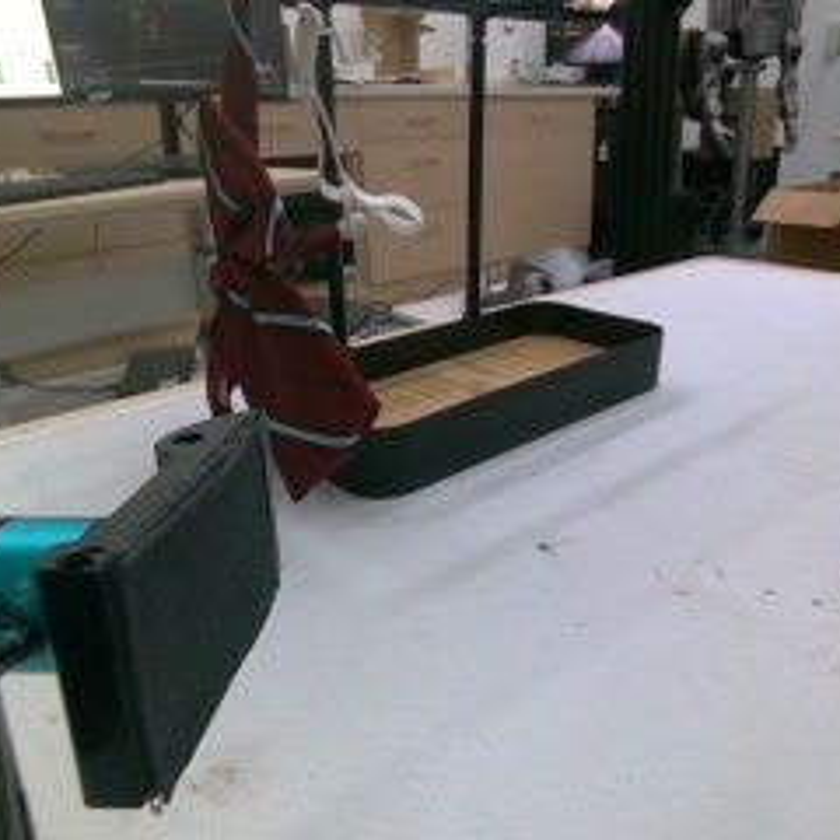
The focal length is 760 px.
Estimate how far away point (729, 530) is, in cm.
27.7
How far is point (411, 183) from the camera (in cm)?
306.5
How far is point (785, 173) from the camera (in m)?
3.996
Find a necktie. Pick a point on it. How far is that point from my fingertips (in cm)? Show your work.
Where the fingertips would meet: at (555, 470), depth ≈ 11.4 cm
Necktie: at (281, 358), depth ≈ 25.4 cm
Ahead = object depth − fingertip depth = 25.4 − 11.4 = 14.0 cm
Right of the fingertips ≈ -7.9 cm
Down from the fingertips ≈ -2.8 cm
Straight-line distance = √(ahead² + right² + down²) = √(14.0² + (-7.9)² + (-2.8)²) = 16.3 cm
